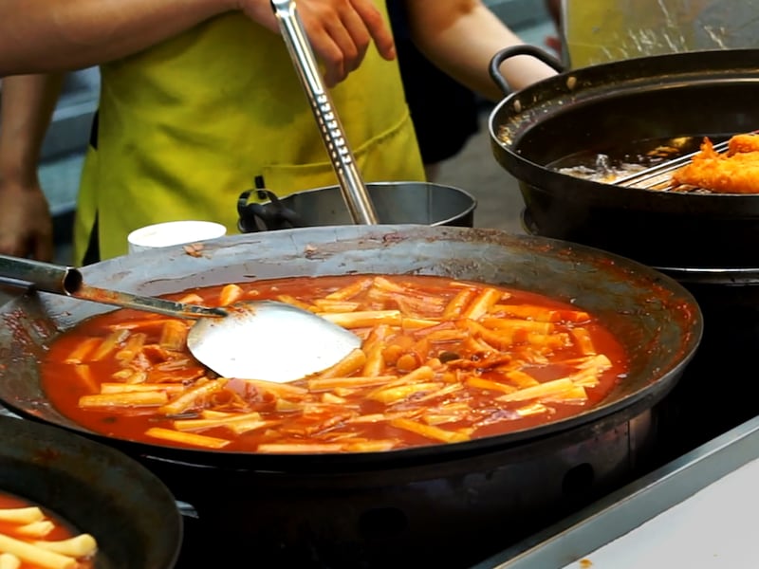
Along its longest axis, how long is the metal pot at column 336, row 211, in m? 0.27 metres
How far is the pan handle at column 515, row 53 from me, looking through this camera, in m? 1.92 metres
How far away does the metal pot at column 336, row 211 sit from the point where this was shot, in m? 1.94 metres
